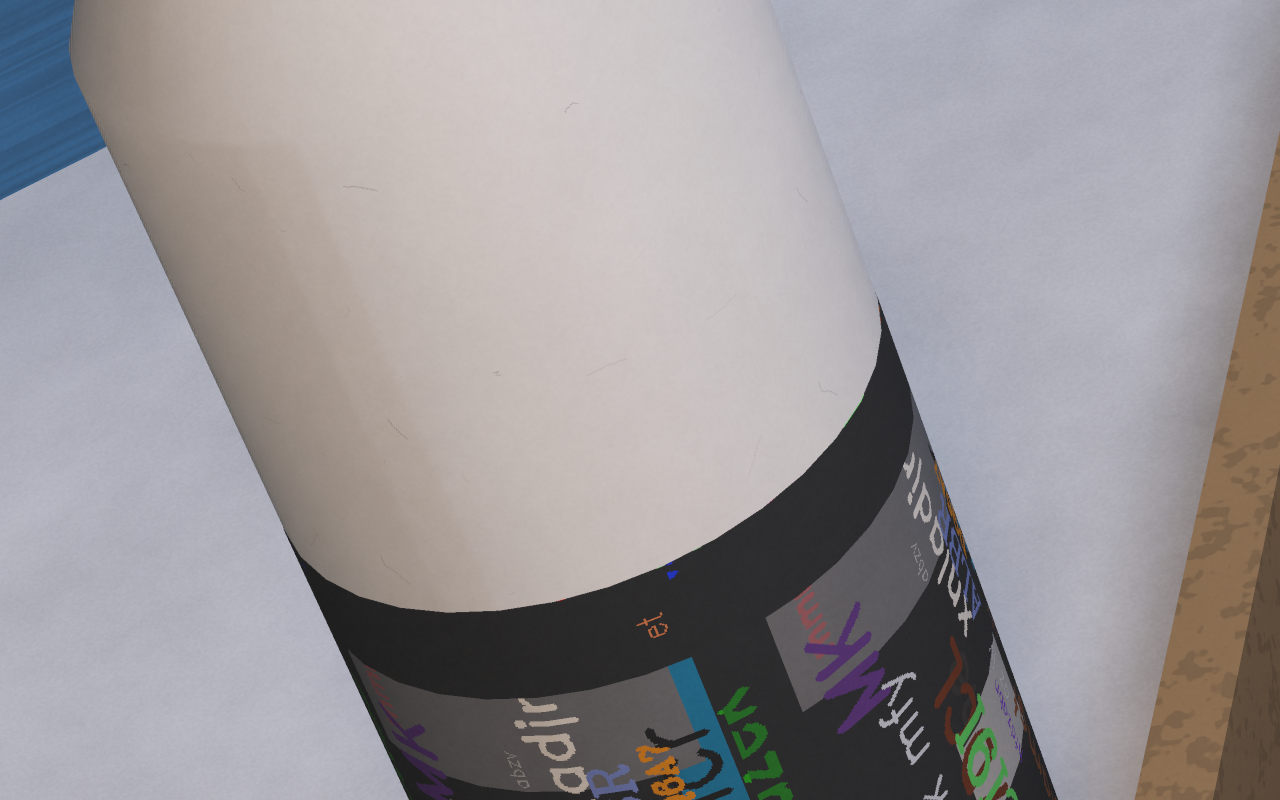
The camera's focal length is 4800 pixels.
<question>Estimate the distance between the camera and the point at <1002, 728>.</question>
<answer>0.683 metres</answer>
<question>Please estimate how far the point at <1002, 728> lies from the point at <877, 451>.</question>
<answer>0.057 metres</answer>
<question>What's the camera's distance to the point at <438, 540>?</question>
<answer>0.626 metres</answer>
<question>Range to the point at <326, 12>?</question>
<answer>0.584 metres</answer>
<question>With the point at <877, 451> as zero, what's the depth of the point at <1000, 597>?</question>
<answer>0.206 metres</answer>
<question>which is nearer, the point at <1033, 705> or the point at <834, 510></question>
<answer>The point at <834, 510></answer>
